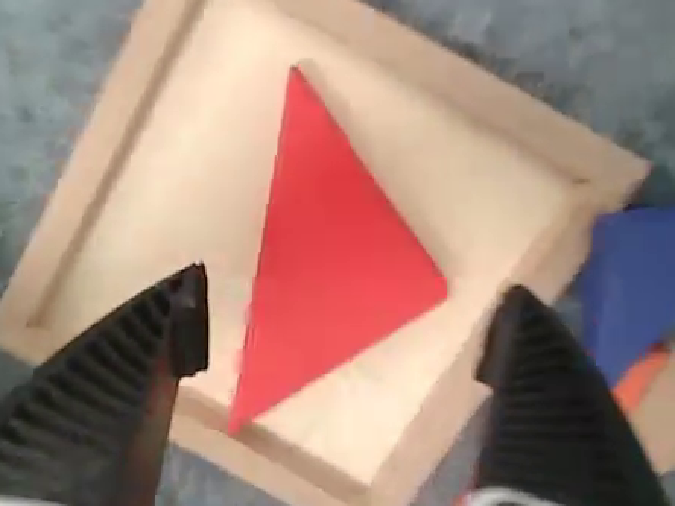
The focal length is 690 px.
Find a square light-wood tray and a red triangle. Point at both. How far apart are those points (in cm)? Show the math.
Square light-wood tray: pixel (500, 183), depth ≈ 17.3 cm
Red triangle: pixel (345, 277), depth ≈ 18.0 cm
Offset across the image ≈ 4.5 cm
Depth offset = 18.0 − 17.3 = 0.7 cm
Total distance = √(offset across the image² + depth offset²) = √(4.5² + 0.7²) = 4.6 cm
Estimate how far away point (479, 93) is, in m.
0.169
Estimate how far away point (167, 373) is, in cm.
10.8
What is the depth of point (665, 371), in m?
0.174
